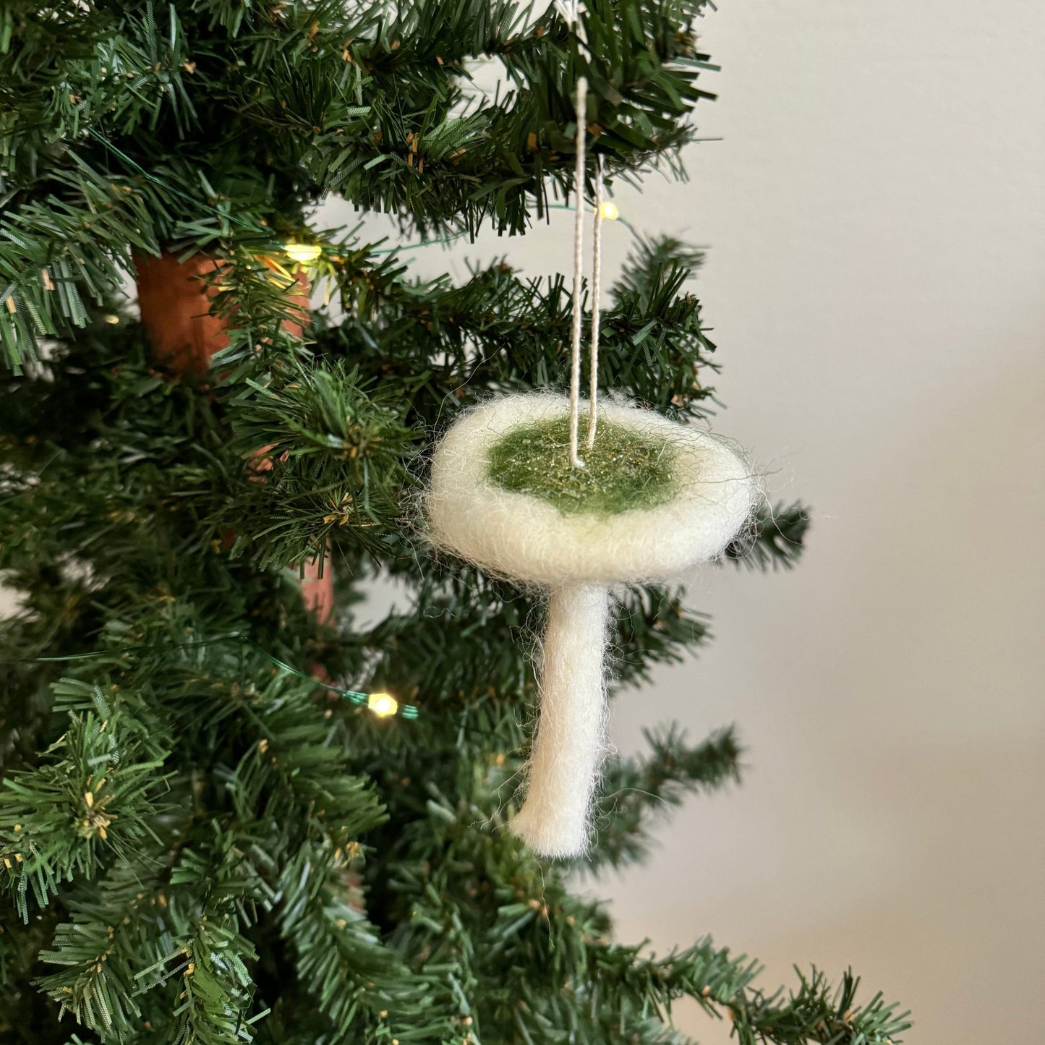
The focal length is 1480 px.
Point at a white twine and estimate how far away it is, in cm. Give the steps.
Position in the image: (576, 286)
Edges: (573, 465), (582, 77)
Apparent size = sqrt((582 - 573)^2 + (465 - 77)^2) = 388 px
Real size: about 8.2 cm
Distance from the camera = focal length * real size / apparent size = 1480 * 8.2 / 388 = 31.3 cm
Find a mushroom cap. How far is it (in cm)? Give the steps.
Position in the image: (582, 536)
Edges: (425, 498), (751, 508)
Apparent size = sqrt((751 - 425)^2 + (508 - 498)^2) = 326 px
Real size: about 6.9 cm
Distance from the camera = focal length * real size / apparent size = 1480 * 6.9 / 326 = 31.3 cm
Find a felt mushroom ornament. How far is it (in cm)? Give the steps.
Position in the image: (577, 534)
Edges: (561, 852), (582, 79)
Apparent size = sqrt((582 - 561)^2 + (852 - 79)^2) = 773 px
Real size: about 17.1 cm
Distance from the camera = focal length * real size / apparent size = 1480 * 17.1 / 773 = 32.7 cm
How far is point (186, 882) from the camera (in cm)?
35.1
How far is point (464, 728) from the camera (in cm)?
41.9
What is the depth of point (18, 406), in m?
0.385
